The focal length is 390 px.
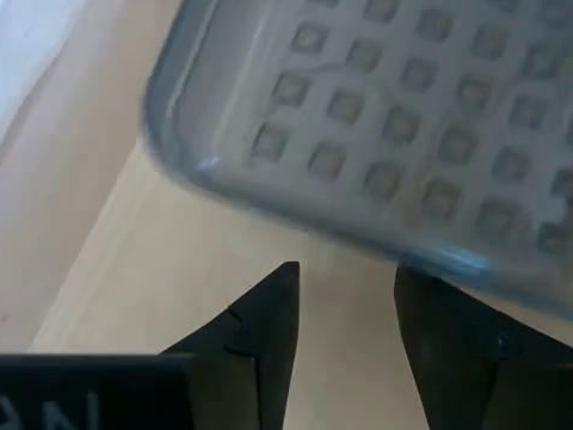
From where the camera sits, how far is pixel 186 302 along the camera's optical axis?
0.410ft

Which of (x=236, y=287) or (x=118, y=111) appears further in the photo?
(x=118, y=111)

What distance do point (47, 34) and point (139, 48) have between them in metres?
0.04

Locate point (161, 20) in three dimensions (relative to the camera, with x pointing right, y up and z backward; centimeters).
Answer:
(-4.6, 7.2, -14.7)

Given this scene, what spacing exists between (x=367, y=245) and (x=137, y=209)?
0.08 m

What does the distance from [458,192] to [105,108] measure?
12.5 centimetres

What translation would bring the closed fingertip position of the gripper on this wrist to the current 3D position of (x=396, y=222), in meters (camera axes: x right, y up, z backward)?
(0.016, 0.018, -0.006)

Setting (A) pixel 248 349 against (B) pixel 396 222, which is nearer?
(A) pixel 248 349

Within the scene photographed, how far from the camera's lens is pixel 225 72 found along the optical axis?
0.443 ft

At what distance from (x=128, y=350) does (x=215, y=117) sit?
0.08 m

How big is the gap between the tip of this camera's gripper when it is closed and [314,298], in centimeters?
1.3

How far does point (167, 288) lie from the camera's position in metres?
0.13

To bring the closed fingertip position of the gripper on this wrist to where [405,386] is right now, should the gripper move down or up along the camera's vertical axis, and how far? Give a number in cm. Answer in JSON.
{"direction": "down", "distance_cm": 2.9}

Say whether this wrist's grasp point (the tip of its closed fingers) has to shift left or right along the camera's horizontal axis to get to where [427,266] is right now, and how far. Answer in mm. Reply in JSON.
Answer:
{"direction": "right", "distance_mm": 25}

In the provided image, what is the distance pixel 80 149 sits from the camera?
0.469ft

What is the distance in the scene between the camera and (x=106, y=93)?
0.477 feet

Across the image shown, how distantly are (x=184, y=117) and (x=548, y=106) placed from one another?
117 millimetres

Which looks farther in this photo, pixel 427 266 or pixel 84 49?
pixel 84 49

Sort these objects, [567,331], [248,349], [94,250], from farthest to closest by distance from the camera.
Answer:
[94,250] → [567,331] → [248,349]

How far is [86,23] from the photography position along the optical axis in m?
0.15

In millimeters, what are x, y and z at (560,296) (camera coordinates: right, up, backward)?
(78, -23, -104)

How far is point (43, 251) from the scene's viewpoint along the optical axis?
138 millimetres

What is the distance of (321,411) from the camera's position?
0.11 metres

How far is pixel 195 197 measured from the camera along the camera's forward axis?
0.13 meters

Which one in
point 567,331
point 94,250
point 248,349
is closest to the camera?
point 248,349

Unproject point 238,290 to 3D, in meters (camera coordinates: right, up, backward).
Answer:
(-0.015, -0.024, -0.122)
